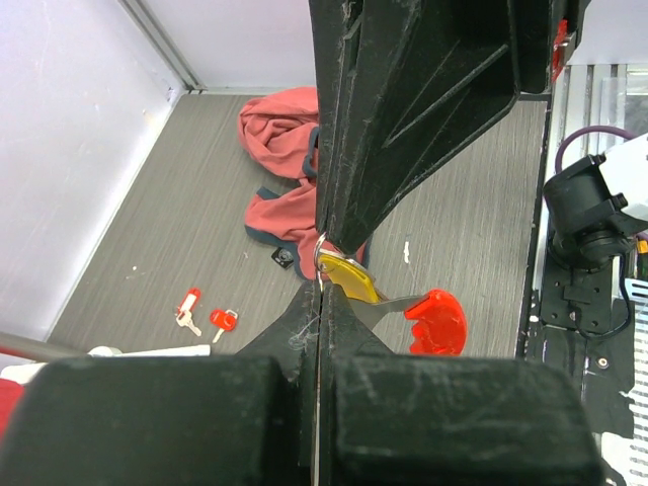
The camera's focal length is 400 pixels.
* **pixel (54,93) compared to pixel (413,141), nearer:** Pixel (413,141)
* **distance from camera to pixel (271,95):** 65.6 cm
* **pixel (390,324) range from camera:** 50.9 cm
